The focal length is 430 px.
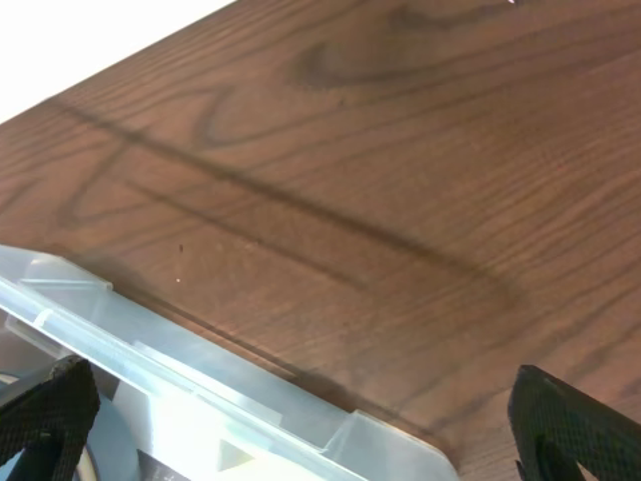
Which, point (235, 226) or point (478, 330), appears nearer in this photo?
point (478, 330)

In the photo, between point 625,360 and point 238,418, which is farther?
point 625,360

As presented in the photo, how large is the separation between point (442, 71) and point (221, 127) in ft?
0.539

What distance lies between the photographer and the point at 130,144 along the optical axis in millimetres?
341

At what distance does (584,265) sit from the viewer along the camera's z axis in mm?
272

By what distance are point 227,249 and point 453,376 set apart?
17.6 cm

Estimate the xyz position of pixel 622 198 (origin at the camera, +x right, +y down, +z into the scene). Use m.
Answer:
(0.183, -0.026, 0.272)

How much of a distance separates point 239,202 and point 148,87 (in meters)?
0.126

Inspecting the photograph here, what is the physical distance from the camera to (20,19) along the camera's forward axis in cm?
37.1

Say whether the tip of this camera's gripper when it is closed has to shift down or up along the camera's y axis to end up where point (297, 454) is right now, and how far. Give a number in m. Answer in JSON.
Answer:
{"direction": "down", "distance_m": 0.054}

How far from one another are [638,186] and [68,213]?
1.339 ft

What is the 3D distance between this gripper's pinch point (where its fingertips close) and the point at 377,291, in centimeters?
20.4

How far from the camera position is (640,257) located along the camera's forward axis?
0.267 metres

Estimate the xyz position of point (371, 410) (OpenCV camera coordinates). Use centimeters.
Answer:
(3.3, 11.2, 28.8)

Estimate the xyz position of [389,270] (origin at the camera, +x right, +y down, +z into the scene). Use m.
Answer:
(0.045, 0.020, 0.294)

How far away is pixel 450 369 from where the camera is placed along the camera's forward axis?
0.281 metres

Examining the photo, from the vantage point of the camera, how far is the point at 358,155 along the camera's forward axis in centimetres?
30.5

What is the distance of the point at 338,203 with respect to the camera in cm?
30.5

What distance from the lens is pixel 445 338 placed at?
11.16 inches

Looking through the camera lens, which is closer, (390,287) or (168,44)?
(390,287)

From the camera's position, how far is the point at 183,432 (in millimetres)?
305

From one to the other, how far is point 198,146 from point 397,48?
0.532 ft

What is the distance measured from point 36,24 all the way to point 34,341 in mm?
277

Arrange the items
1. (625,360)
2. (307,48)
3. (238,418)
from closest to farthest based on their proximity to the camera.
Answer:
(238,418) → (625,360) → (307,48)

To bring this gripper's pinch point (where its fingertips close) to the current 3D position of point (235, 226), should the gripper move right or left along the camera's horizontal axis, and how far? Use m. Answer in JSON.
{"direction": "left", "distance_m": 0.057}

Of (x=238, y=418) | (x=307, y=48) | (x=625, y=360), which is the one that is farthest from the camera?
(x=307, y=48)

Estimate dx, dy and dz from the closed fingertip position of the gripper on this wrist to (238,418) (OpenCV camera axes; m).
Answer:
(-0.029, 0.041, 0.087)
